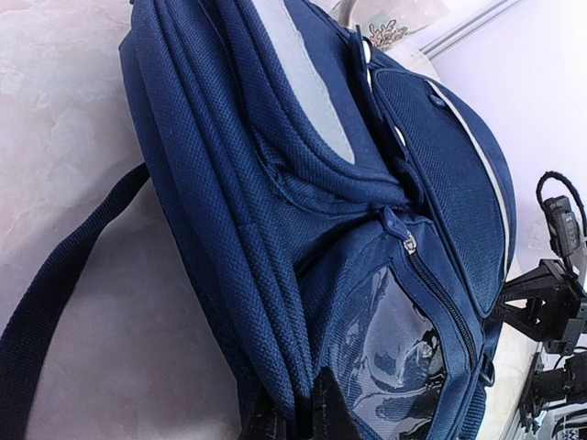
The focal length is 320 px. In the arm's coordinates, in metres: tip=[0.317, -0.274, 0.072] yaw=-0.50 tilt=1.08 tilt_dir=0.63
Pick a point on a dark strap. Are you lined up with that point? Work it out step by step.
Dark strap: at (25, 341)
Going straight down, the gripper lands at: (214, 376)
Gap right in the picture ~ -0.087 m
Gap up in the picture ~ 0.004 m
Picture right, in the arm's axes = (cos(yaw), sin(yaw)) = (cos(-0.50), sin(-0.50)) = (0.878, -0.479)
Picture up, in the arm's axes = (-sin(yaw), cos(yaw)) = (0.479, 0.878)
Move = gap right * picture right + gap up * picture up = -0.087 * (0.878, -0.479) + 0.004 * (0.479, 0.878) = (-0.074, 0.045) m
Target = tip + move = (0.317, -0.274) + (-0.074, 0.045) = (0.243, -0.229) m
Distance to move = sqrt((-0.074)**2 + 0.045**2) = 0.087 m
Lined up (within 0.02 m)? 0.087 >= 0.02, so no
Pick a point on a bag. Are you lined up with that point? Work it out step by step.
Bag: at (335, 192)
Going straight down, the gripper lands at: (214, 376)
Gap right in the picture ~ 0.008 m
Gap up in the picture ~ 0.065 m
Picture right, in the arm's axes = (cos(yaw), sin(yaw)) = (cos(-0.50), sin(-0.50)) = (0.878, -0.479)
Picture up, in the arm's axes = (-sin(yaw), cos(yaw)) = (0.479, 0.878)
Move = gap right * picture right + gap up * picture up = 0.008 * (0.878, -0.479) + 0.065 * (0.479, 0.878) = (0.038, 0.053) m
Target = tip + move = (0.317, -0.274) + (0.038, 0.053) = (0.355, -0.221) m
Distance to move = sqrt(0.038**2 + 0.053**2) = 0.065 m
Lined up (within 0.02 m)? 0.065 >= 0.02, so no
